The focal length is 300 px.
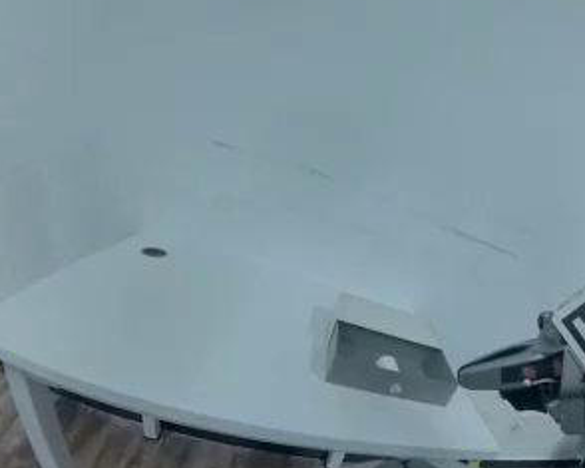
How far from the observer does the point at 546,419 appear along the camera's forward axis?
2.848 ft

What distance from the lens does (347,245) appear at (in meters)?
0.872

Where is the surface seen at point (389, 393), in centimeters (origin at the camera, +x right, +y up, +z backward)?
(14.8, -25.9, -42.7)

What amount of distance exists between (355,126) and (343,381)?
2.148ft

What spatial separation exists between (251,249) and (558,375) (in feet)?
2.655

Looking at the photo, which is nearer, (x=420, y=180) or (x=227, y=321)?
(x=227, y=321)

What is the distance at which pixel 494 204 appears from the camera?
2.578ft

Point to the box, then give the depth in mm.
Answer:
[383,359], 476 mm

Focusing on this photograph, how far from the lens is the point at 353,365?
43.5 centimetres

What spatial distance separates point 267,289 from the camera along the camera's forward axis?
29.78 inches

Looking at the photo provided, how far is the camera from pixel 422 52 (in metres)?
0.757

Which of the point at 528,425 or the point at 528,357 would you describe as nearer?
the point at 528,357

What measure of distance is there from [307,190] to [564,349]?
29.07 inches

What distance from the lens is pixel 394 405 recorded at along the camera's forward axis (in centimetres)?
40.7

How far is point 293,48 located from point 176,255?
2.013 feet

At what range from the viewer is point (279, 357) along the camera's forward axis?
490mm

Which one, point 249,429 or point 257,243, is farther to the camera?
point 257,243

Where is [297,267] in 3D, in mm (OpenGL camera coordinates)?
(13, -97, -900)
